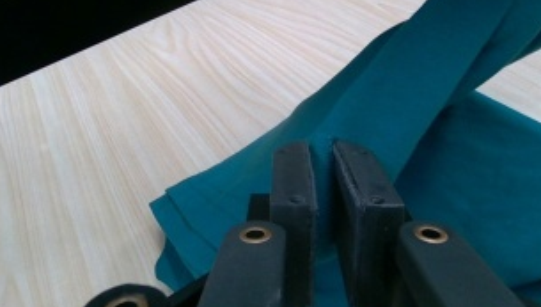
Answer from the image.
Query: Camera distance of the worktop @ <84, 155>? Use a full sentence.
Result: The worktop @ <84, 155> sits 0.300 m from the camera.
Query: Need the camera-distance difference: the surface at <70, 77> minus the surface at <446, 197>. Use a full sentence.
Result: Along the viewing axis, the surface at <70, 77> lies beyond the surface at <446, 197> by 0.165 m.
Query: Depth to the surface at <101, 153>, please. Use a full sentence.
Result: The camera's distance to the surface at <101, 153> comes out to 0.298 m.
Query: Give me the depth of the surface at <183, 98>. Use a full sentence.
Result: The camera is separated from the surface at <183, 98> by 0.326 m.
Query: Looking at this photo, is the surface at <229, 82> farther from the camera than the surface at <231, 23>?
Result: No.
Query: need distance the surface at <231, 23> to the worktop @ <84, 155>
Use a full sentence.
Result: The vector from the surface at <231, 23> to the worktop @ <84, 155> has a length of 0.195 m.
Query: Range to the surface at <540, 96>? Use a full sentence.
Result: The surface at <540, 96> has a depth from the camera of 0.258 m.
